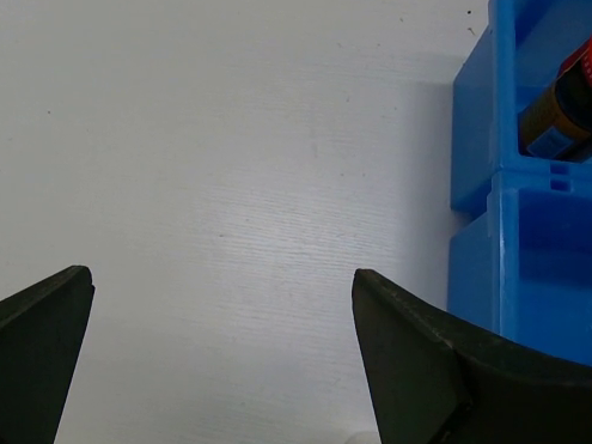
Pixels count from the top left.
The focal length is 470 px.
Prompt: Is the blue bin @ [544, 17] beyond where the jaws end up after a 0.48 m advance along their pointing direction? Format: JSON
Response: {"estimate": false}

Prompt: I'm aiming for the red-capped dark cylindrical jar: left or right from here? Format: JSON
Response: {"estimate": "right"}

Prompt: How far ahead along the tool axis is the red-capped dark cylindrical jar from the TCP? (Unit: metres) Format: JSON
Response: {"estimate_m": 0.164}

Prompt: gripper has to go right for the blue bin @ [544, 17]? Format: JSON
Response: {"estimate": true}

